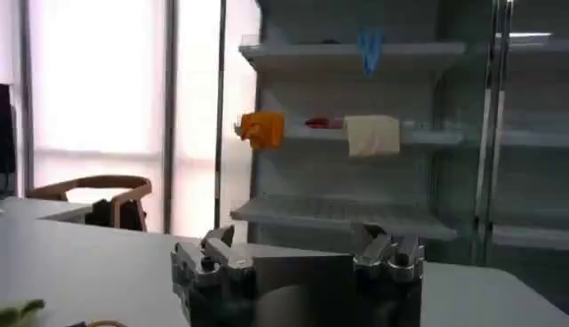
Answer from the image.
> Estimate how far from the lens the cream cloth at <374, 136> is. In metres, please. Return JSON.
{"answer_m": 1.127}
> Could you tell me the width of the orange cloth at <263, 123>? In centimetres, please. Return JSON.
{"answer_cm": 17.6}
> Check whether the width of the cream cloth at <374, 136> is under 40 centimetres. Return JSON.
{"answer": true}
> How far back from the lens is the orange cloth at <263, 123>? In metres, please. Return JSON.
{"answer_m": 1.193}
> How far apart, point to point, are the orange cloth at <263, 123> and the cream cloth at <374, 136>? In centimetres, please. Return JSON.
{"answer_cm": 44.0}
